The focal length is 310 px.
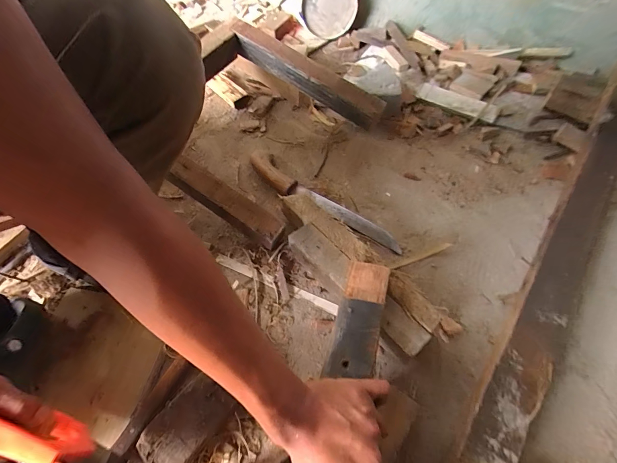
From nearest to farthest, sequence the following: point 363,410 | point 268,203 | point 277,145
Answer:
1. point 363,410
2. point 268,203
3. point 277,145

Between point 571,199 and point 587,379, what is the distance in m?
0.27

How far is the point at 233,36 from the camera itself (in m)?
0.66

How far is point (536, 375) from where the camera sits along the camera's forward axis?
0.38m

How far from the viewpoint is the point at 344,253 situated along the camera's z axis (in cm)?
47.4

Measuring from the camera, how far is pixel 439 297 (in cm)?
49.6

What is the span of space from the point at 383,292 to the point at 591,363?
32.0 cm

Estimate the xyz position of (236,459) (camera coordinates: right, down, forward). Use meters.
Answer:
(-0.092, 0.290, 0.391)

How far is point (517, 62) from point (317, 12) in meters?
0.54

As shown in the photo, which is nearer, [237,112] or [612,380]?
[612,380]

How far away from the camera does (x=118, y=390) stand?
425mm

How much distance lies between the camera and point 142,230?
0.640ft

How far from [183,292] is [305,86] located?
573 millimetres

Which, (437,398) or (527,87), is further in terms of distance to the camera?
(527,87)

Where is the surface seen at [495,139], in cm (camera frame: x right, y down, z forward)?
(40.7, -20.0, 66.8)

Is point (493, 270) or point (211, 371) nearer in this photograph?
point (211, 371)

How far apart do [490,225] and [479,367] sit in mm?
254

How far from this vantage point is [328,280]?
1.521ft

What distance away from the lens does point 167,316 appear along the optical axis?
0.21 m

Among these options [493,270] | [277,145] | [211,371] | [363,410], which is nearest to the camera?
[211,371]

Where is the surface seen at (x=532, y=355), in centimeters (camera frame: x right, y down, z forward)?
(28.3, 15.7, 38.8)

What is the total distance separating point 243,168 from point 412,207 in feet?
1.16

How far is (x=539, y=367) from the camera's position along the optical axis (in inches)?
15.04
